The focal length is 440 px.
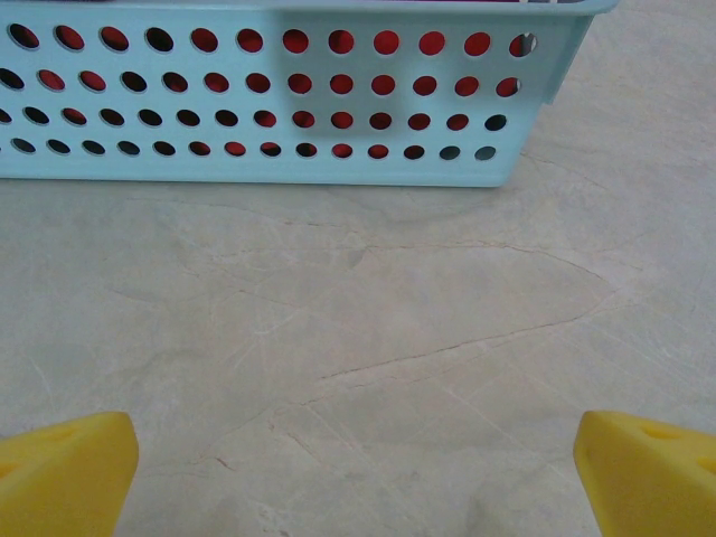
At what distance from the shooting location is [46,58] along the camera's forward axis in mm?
145

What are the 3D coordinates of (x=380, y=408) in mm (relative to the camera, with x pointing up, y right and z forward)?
(-45, 10, 142)

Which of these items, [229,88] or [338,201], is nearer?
[229,88]

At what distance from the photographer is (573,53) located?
151mm

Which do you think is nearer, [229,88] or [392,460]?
[392,460]

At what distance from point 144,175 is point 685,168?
0.255m

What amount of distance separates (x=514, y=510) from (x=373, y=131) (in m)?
0.140

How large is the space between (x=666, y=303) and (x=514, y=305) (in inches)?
2.33

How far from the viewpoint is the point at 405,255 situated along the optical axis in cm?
17.9

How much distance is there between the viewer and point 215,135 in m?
0.177

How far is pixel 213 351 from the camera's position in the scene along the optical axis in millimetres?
154

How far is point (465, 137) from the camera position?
0.176 metres

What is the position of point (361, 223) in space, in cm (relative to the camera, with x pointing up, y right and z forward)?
(2.0, 0.4, 18.9)

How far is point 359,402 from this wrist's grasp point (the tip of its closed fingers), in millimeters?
51

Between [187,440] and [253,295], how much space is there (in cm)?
5.5

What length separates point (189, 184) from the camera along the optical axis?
20.2cm

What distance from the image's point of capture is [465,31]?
14.3cm

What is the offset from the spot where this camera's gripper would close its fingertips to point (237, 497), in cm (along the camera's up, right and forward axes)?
(-3.1, -3.4, 3.4)

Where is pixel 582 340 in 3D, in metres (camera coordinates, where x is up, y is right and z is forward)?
(-0.025, 0.083, 0.157)

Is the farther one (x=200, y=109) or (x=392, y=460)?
(x=200, y=109)

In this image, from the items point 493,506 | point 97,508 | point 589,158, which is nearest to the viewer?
point 97,508

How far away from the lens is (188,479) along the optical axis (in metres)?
0.129

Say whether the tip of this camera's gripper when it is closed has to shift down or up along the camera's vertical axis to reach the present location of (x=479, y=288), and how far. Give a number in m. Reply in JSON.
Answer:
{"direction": "up", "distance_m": 0.028}

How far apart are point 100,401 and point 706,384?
203 mm

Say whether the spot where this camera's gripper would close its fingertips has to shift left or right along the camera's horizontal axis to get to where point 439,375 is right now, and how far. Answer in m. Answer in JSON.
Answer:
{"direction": "right", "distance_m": 0.029}

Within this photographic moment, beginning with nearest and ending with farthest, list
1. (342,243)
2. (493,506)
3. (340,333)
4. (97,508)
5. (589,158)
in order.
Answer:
(97,508), (493,506), (340,333), (342,243), (589,158)

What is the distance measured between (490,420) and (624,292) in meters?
0.078
